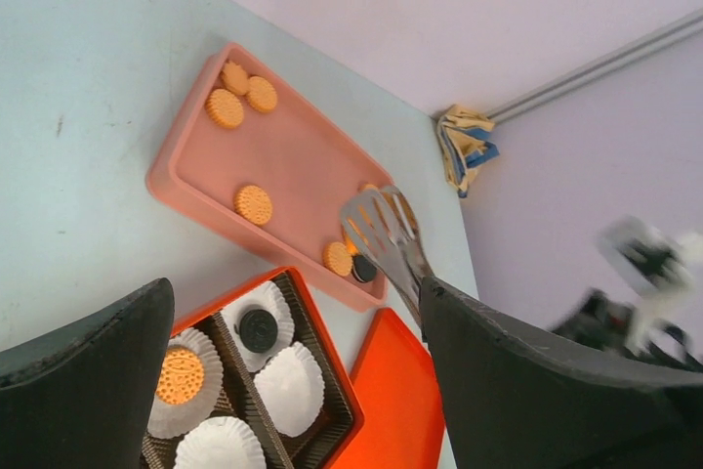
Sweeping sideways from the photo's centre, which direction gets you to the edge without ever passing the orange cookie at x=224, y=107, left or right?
right

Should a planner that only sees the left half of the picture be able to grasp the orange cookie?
yes

